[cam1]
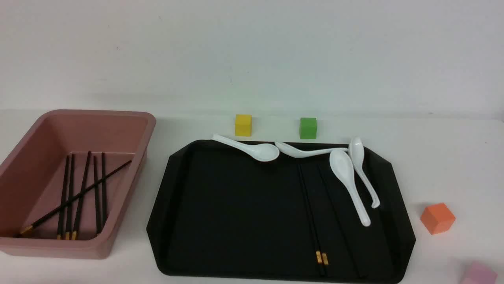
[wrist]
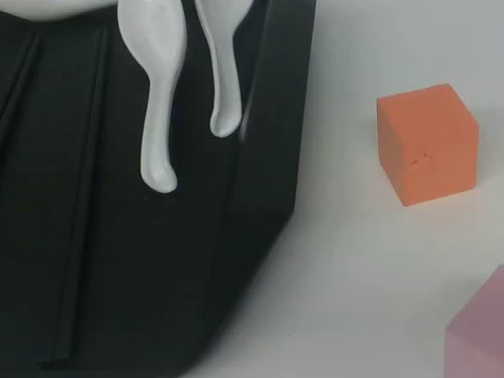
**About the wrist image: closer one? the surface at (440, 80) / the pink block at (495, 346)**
the pink block at (495, 346)

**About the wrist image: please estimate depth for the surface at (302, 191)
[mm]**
328 mm

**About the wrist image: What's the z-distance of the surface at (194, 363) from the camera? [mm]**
271 mm

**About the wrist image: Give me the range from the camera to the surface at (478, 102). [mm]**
355 mm

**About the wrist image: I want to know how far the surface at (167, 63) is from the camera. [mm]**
372 mm

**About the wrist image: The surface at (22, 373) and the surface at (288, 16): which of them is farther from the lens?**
the surface at (288, 16)

